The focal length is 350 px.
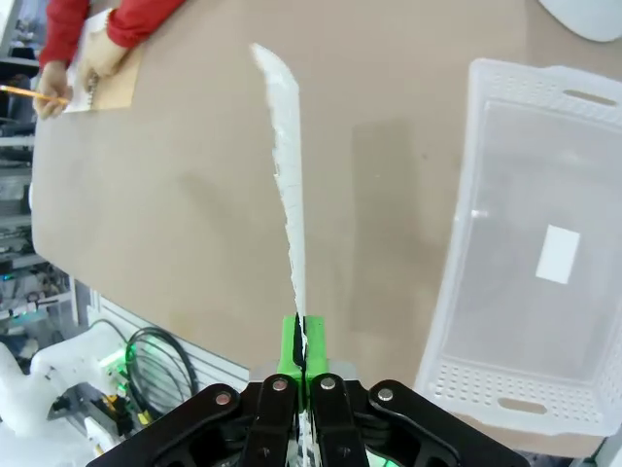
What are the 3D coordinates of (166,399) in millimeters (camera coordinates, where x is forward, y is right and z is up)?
(771, -360, -391)

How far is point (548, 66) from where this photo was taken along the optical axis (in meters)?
0.254

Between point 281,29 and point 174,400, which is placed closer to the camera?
point 281,29

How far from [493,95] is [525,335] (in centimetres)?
23.2

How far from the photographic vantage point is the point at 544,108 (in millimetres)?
259

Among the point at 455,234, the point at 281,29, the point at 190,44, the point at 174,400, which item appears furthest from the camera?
the point at 174,400

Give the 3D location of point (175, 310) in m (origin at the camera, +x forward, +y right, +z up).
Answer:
(0.497, -0.203, -0.103)

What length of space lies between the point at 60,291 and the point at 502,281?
2926 mm

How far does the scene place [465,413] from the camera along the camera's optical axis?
25.7 centimetres

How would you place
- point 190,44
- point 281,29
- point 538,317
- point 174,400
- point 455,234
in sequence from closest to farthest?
1. point 455,234
2. point 538,317
3. point 281,29
4. point 190,44
5. point 174,400

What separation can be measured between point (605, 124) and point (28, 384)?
1.031 metres

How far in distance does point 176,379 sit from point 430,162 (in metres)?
0.712

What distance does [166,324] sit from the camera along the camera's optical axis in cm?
51.1

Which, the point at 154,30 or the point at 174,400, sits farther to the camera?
the point at 174,400

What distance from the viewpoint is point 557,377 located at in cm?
28.6

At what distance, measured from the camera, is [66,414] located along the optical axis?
7.605ft

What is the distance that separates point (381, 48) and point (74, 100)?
60.9cm

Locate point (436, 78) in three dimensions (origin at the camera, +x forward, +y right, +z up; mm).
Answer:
(305, 122, 160)

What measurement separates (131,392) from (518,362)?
2.497 ft

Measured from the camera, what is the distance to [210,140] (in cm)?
42.6

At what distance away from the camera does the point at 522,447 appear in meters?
0.306

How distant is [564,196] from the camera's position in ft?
0.879

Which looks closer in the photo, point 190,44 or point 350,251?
point 350,251
